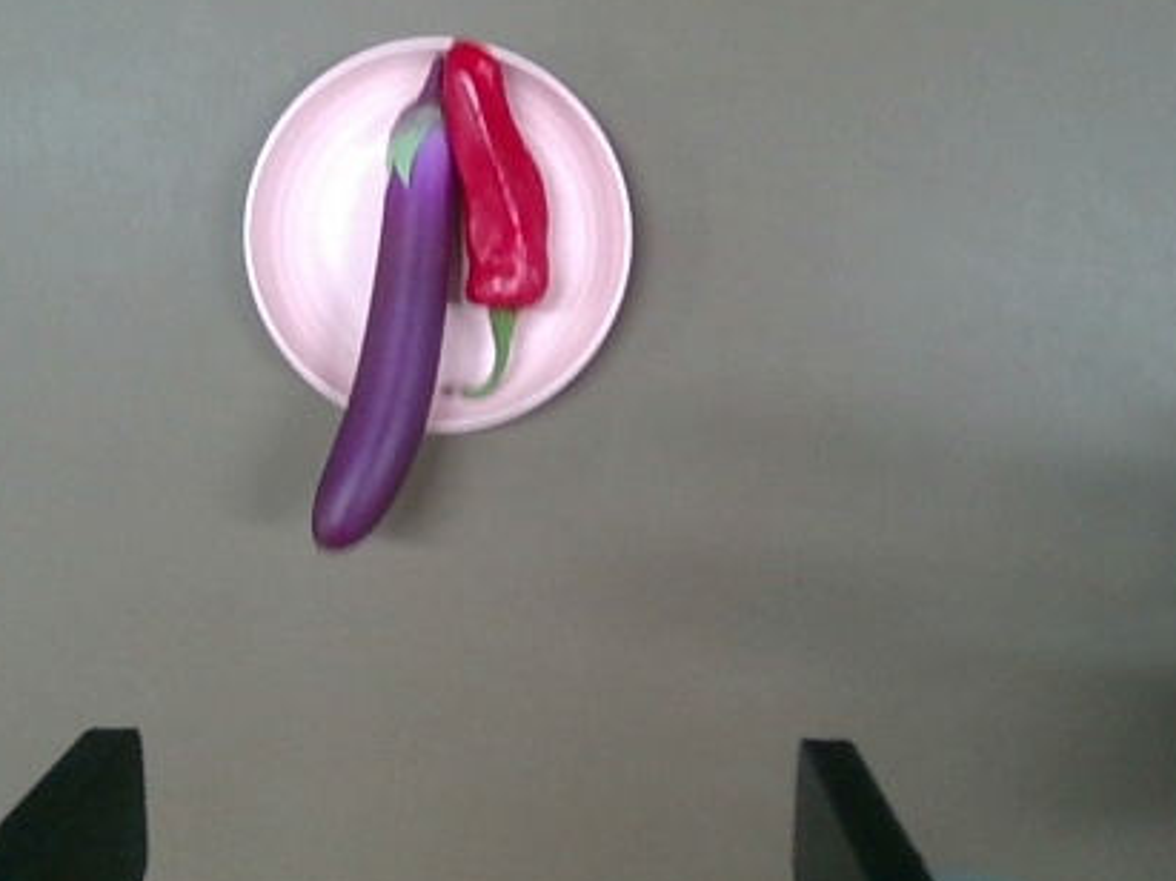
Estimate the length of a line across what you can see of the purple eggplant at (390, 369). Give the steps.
Real size: about 21.5 cm
Edges: (355, 542), (443, 116)
Apparent size = sqrt((443 - 355)^2 + (542 - 116)^2) = 435 px
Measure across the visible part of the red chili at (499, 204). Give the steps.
Real size: about 14.7 cm
Edges: (488, 50), (509, 344)
Apparent size = sqrt((509 - 488)^2 + (344 - 50)^2) = 295 px
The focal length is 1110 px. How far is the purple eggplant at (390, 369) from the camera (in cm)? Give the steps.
Distance = focal length * real size / apparent size = 1110 * 21.5 / 435 = 54.9 cm
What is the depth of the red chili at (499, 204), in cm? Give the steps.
Distance = focal length * real size / apparent size = 1110 * 14.7 / 295 = 55.3 cm
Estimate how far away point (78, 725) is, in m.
0.618
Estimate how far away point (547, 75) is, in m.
0.558
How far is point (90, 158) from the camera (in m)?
0.588
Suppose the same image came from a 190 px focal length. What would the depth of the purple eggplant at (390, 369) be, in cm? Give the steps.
Distance = focal length * real size / apparent size = 190 * 21.5 / 435 = 9.4 cm
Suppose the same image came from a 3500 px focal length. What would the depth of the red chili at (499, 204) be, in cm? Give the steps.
Distance = focal length * real size / apparent size = 3500 * 14.7 / 295 = 174.4 cm
